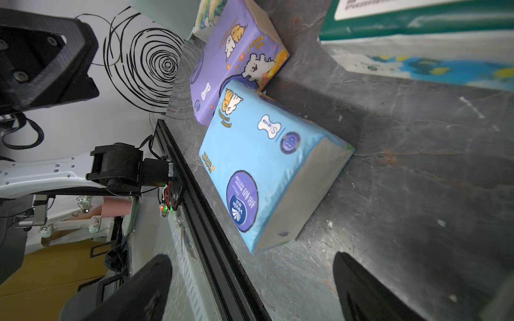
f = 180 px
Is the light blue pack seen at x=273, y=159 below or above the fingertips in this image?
In the image, the light blue pack seen at x=273, y=159 is above the fingertips.
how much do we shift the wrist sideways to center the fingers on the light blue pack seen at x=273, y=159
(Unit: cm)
Just about 1.5 cm to the right.
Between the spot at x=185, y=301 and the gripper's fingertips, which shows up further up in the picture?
The gripper's fingertips are further up in the picture.
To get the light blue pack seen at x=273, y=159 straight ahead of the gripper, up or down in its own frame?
Shift up.
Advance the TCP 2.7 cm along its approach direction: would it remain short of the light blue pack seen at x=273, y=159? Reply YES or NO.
YES
